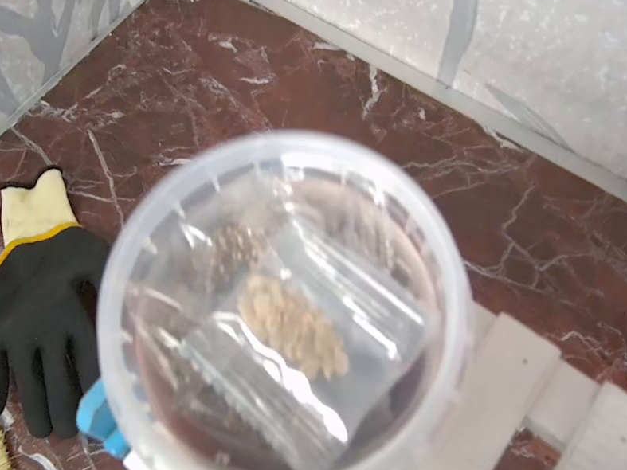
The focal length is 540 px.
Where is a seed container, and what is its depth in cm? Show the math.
Pixel: (280, 327)
Opposite edges: (97, 318), (468, 336)
Apparent size = sqrt((468 - 97)**2 + (336 - 318)**2) = 371 px
Real size ~ 6.4 cm
Distance from the camera = focal length * real size / apparent size = 540 * 6.4 / 371 = 9.3 cm
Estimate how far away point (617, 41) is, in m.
0.42
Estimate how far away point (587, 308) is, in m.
0.44
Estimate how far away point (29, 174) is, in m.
0.55
